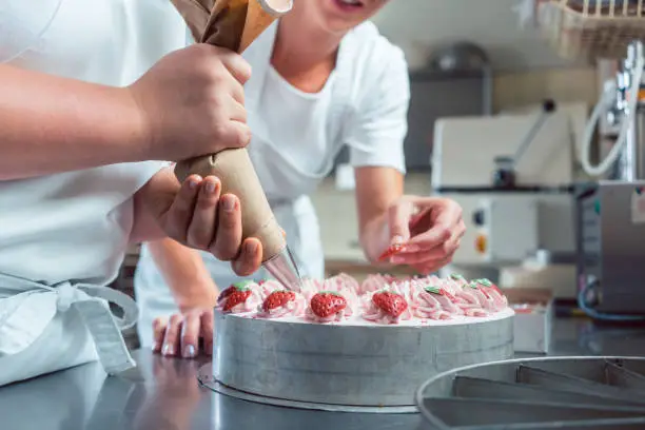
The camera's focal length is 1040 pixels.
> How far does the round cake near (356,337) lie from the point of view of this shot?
Approximately 34.9 inches.
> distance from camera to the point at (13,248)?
Approximately 36.7 inches.
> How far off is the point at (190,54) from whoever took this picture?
Approximately 33.9 inches.
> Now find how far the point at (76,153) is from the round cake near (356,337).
Approximately 11.1 inches.
